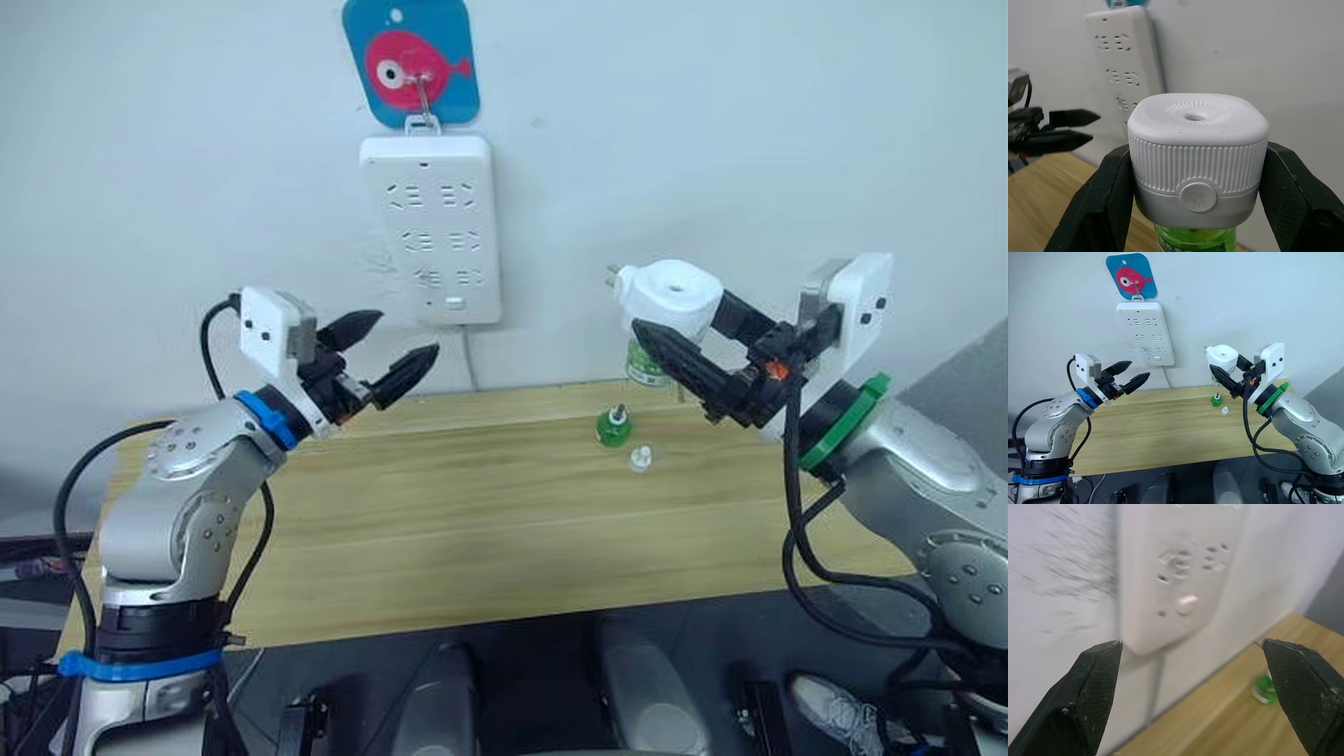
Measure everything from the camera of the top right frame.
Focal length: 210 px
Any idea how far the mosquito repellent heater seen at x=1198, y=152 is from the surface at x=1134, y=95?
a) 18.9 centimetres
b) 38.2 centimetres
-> a) 18.9 centimetres
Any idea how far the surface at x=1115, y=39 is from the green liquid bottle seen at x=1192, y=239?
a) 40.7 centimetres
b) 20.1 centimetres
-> b) 20.1 centimetres
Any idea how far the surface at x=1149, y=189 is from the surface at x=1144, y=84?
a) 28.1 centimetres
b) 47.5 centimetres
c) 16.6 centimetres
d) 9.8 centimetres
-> c) 16.6 centimetres
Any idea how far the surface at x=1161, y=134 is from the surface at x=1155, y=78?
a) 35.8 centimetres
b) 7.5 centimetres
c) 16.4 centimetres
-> c) 16.4 centimetres
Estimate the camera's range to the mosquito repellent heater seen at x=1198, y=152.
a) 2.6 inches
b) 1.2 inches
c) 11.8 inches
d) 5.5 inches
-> a) 2.6 inches
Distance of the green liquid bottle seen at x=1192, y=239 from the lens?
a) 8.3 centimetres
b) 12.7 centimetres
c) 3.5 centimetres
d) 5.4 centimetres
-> a) 8.3 centimetres
